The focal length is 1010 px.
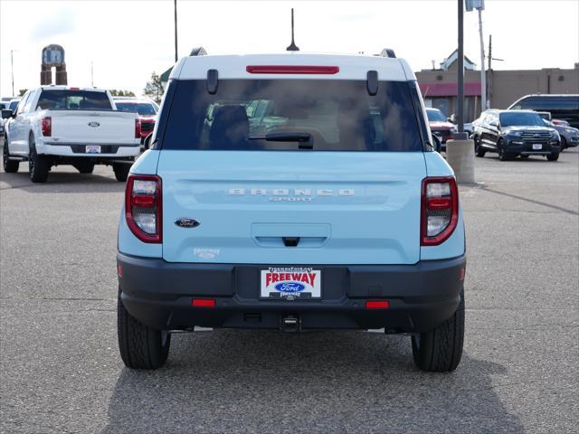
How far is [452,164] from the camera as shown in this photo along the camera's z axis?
22453 millimetres

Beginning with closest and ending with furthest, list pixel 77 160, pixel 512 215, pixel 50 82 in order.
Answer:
1. pixel 512 215
2. pixel 77 160
3. pixel 50 82

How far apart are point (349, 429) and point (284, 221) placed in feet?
3.64

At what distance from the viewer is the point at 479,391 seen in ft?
18.5

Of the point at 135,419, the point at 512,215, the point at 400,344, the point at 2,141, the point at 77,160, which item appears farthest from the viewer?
the point at 2,141

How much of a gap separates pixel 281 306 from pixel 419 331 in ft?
2.63

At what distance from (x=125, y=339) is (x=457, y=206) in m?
2.07

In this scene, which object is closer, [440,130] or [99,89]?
[99,89]

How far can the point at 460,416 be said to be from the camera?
5.14 meters

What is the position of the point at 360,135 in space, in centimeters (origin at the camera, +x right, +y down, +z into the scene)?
(39, -45, 548)

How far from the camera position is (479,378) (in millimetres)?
5926

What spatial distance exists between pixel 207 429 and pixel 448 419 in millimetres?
1210

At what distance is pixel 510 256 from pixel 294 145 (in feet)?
20.5

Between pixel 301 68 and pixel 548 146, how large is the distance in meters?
28.8

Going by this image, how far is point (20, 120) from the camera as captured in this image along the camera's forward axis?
73.5 feet

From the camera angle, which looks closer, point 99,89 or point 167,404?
point 167,404

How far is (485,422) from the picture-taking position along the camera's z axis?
5.04 metres

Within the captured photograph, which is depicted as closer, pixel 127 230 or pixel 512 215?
pixel 127 230

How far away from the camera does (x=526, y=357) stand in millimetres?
6473

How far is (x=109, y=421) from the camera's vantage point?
5.04m

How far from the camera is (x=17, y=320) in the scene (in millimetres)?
7547

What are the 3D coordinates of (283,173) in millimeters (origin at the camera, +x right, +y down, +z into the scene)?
(-31, -229, 5262)

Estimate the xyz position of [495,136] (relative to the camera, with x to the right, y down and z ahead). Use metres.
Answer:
(7.00, -2.75, 34.28)
